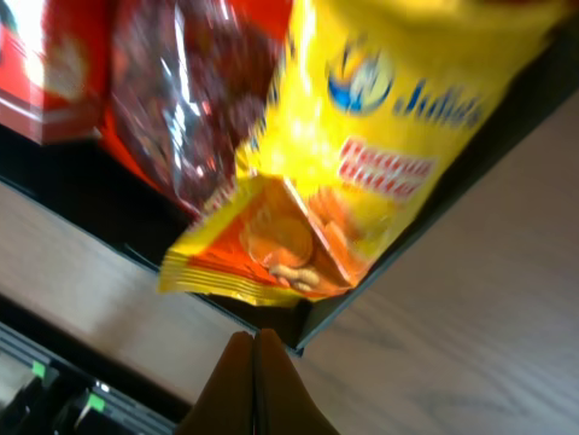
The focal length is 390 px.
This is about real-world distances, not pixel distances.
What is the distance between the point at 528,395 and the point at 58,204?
0.278 m

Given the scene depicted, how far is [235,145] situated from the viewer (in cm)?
12.8

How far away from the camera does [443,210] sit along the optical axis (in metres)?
0.106

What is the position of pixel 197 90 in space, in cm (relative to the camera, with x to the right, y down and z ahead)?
(-2.9, -4.0, 11.9)

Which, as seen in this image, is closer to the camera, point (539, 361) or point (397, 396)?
point (539, 361)

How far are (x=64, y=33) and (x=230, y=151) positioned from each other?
62mm

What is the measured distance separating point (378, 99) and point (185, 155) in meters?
0.074

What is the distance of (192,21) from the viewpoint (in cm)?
10.9

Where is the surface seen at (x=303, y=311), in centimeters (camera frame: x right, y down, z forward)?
(0.5, 3.7, 15.7)

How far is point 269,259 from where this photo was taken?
122mm

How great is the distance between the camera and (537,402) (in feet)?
0.825

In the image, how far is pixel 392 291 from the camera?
0.229 metres

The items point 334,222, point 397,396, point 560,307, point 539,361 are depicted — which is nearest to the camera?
point 334,222

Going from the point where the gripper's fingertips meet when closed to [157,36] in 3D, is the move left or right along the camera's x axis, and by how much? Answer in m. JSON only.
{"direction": "left", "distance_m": 0.029}

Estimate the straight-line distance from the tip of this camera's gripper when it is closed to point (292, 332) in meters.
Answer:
0.061

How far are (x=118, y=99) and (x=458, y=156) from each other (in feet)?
0.357

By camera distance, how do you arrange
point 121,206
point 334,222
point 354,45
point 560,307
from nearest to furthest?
point 354,45 → point 334,222 → point 121,206 → point 560,307

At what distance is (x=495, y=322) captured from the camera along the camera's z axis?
224 mm

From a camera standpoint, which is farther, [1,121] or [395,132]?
[1,121]

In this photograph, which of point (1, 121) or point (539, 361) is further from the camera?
point (539, 361)

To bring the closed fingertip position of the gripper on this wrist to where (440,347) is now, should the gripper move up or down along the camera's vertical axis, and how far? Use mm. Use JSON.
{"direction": "down", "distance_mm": 43}

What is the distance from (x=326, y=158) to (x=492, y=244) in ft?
0.454

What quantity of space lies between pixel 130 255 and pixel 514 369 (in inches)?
8.86

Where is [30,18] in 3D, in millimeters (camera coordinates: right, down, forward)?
(-74, -57, 103)

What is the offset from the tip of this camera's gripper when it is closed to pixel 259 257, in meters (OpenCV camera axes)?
(0.001, -0.022, 0.028)

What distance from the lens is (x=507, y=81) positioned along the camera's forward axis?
9.1 centimetres

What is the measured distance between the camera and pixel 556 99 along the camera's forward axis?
8.6 centimetres
